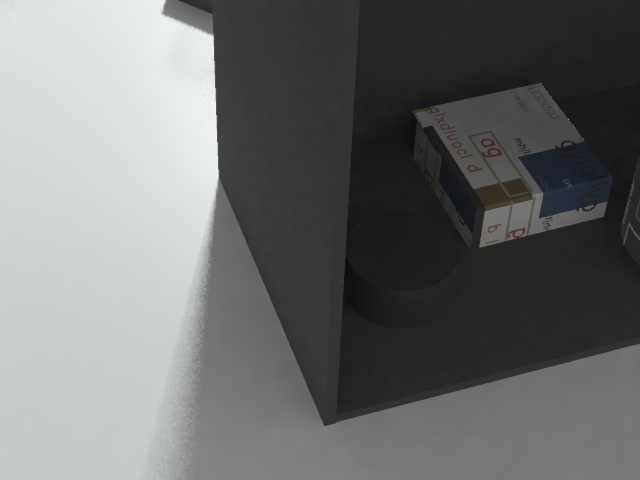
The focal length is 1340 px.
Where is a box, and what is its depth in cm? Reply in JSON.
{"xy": [508, 165], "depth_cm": 64.6}
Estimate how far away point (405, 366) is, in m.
0.59
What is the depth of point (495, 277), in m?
0.63
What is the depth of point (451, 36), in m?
0.67
